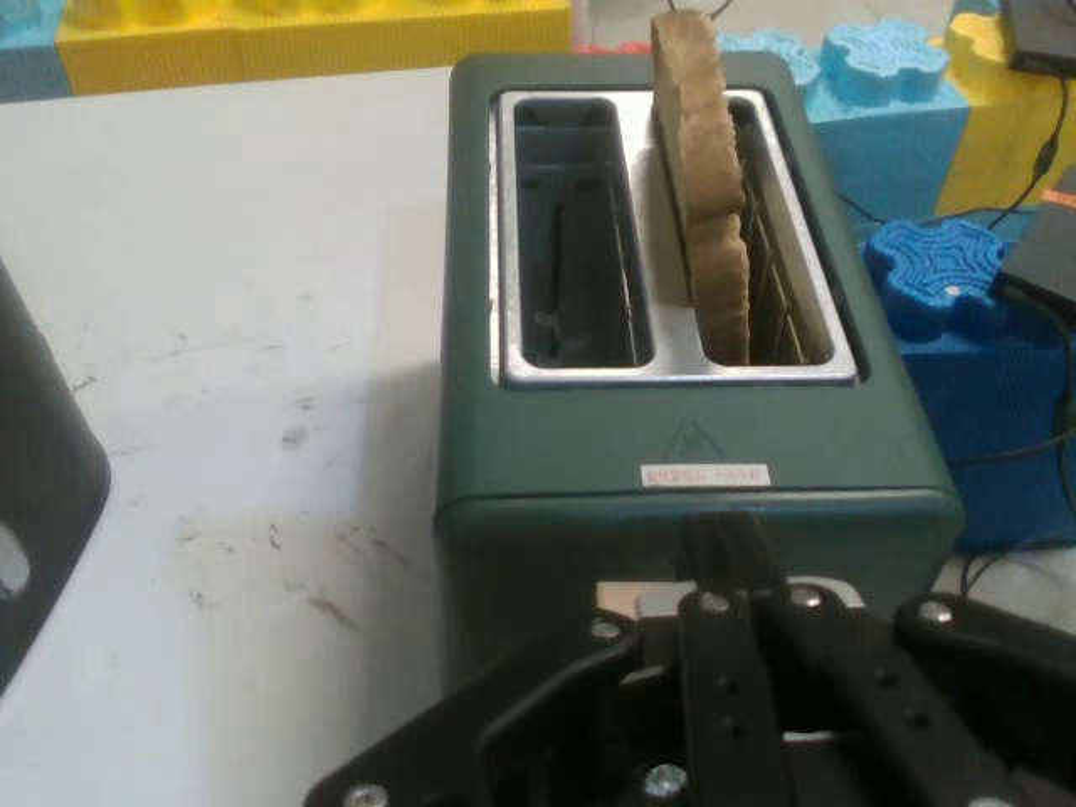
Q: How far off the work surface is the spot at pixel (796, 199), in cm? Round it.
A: about 16 cm
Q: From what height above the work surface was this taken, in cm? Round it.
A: about 34 cm
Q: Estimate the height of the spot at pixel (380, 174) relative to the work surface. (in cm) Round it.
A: about 0 cm
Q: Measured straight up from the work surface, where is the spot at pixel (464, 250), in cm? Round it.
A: about 15 cm
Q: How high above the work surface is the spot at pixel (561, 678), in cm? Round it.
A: about 23 cm
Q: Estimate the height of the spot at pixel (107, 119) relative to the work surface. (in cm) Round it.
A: about 0 cm
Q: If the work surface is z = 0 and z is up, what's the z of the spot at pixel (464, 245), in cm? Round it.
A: about 15 cm
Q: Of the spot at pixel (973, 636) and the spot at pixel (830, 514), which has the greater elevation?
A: the spot at pixel (973, 636)
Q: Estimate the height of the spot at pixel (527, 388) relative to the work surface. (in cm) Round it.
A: about 16 cm
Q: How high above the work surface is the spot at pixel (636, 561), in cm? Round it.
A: about 14 cm
